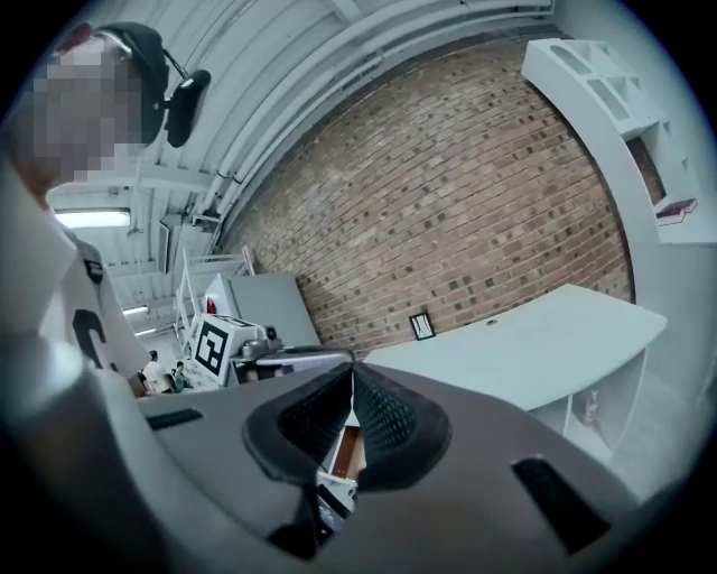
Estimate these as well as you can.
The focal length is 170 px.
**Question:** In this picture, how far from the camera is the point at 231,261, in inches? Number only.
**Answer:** 55.7

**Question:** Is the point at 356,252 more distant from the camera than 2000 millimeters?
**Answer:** Nope

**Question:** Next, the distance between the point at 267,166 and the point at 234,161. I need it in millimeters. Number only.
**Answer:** 320

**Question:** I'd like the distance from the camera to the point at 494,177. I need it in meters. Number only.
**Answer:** 0.650

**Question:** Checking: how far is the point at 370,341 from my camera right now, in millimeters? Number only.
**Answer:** 1108

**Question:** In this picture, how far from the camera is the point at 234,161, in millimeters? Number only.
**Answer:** 1139

